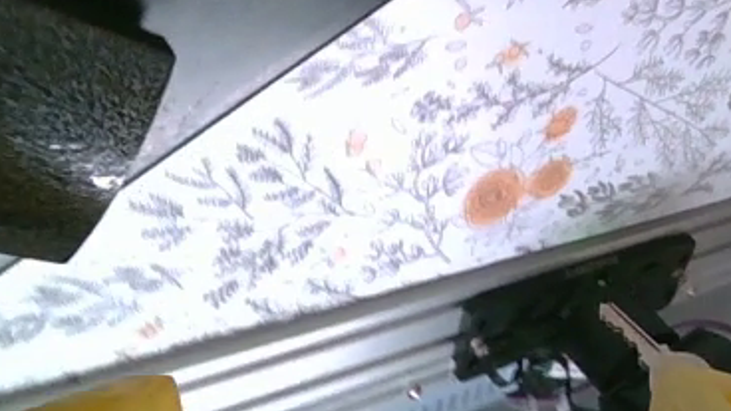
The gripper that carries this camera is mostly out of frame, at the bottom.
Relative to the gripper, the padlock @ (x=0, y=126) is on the left.
